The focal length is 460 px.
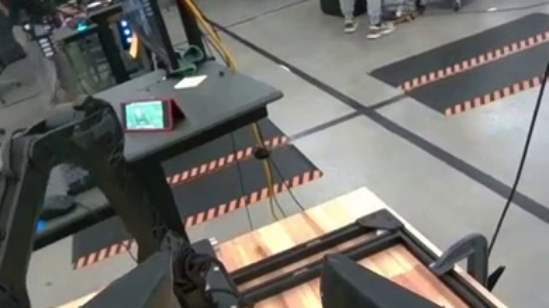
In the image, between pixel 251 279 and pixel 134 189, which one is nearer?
pixel 134 189

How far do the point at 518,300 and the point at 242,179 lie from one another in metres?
1.482

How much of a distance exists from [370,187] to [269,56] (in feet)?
8.333

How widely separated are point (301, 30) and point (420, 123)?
2582mm

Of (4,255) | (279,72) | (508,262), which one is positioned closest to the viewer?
(4,255)

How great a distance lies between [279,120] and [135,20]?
2166 mm

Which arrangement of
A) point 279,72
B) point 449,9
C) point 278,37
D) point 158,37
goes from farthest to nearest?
point 278,37, point 449,9, point 279,72, point 158,37

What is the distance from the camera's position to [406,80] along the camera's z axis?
352.2 cm

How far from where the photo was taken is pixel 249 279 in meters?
0.793

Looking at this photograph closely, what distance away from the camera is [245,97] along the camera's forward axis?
3.842 feet

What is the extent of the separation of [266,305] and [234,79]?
0.742 metres

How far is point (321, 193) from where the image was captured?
251.9cm

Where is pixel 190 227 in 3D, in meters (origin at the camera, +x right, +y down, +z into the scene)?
(-0.450, 0.390, 2.379)

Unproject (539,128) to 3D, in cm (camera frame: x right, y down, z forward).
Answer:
(139.2, -12.4, 266.9)

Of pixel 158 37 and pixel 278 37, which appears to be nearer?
pixel 158 37

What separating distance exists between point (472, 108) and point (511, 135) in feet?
1.270

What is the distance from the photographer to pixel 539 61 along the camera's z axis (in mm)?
3367

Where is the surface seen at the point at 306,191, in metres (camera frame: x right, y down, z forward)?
(0.162, 0.212, 2.544)

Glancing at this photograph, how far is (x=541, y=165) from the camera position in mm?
2387

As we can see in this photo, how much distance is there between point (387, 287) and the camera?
0.088 metres

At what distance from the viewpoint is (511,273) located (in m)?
1.836

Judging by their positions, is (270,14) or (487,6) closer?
(487,6)

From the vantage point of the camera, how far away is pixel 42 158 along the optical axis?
1.447 feet
